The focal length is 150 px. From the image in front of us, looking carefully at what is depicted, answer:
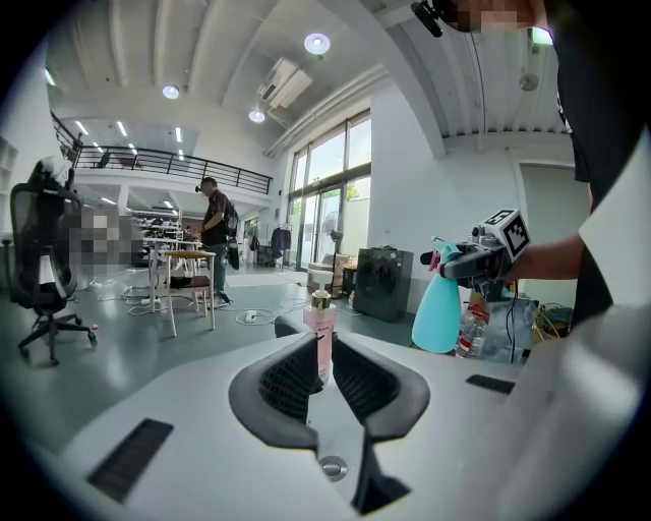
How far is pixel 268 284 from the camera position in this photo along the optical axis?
10.395 ft

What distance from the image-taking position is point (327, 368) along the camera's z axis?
30.2 cm

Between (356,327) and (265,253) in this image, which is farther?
(265,253)

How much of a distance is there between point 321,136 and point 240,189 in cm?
381.2

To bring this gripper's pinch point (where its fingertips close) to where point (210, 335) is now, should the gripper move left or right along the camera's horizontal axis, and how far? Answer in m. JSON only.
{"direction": "left", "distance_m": 1.048}

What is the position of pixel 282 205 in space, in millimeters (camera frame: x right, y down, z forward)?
(-1752, -2160, 5851)

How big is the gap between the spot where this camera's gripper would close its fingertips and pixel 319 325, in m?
0.197

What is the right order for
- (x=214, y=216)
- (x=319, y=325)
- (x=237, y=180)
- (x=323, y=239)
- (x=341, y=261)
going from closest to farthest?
(x=319, y=325)
(x=214, y=216)
(x=341, y=261)
(x=323, y=239)
(x=237, y=180)

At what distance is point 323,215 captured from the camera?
4.503 meters

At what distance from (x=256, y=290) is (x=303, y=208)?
3.481 meters

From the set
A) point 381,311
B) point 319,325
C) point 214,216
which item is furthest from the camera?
point 381,311

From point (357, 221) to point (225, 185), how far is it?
5329mm

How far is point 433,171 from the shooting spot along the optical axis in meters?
2.079

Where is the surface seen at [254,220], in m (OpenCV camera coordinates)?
(-3.688, -2.006, 7.440)

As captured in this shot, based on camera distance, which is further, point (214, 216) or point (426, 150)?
point (426, 150)

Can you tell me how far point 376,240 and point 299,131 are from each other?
5.345 metres

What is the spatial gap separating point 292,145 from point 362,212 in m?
4.690

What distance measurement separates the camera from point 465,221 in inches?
71.04

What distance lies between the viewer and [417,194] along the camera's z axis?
230.8cm

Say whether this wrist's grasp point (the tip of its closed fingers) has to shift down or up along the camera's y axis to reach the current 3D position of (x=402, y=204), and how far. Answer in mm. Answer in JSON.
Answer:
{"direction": "up", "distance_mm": 1036}

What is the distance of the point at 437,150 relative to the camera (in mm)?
1828

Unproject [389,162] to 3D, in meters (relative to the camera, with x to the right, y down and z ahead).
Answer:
(1.245, -1.919, 2.642)

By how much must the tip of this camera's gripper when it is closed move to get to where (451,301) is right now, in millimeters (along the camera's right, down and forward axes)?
(190, 15, 92)

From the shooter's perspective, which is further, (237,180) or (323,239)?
(237,180)

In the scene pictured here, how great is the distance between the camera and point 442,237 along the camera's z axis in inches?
80.67

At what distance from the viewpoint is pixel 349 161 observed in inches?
150.38

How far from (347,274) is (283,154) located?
6335 millimetres
